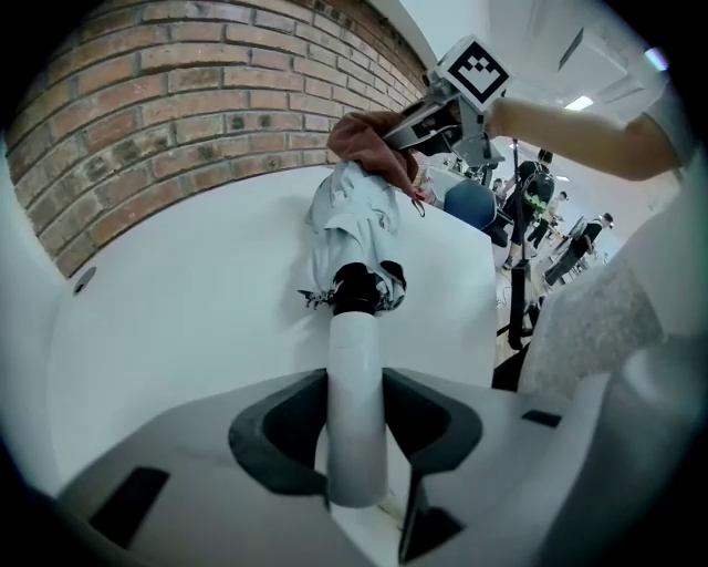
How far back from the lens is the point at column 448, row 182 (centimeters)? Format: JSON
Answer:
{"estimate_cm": 155.8}
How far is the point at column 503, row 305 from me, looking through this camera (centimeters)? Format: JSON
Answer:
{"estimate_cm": 138.8}
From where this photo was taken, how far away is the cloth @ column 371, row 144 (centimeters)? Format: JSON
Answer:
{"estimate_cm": 18.5}
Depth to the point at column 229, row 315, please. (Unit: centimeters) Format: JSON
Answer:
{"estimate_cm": 12.8}
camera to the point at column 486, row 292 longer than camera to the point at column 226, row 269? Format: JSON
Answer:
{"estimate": true}
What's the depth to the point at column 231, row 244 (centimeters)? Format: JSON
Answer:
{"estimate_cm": 18.9}
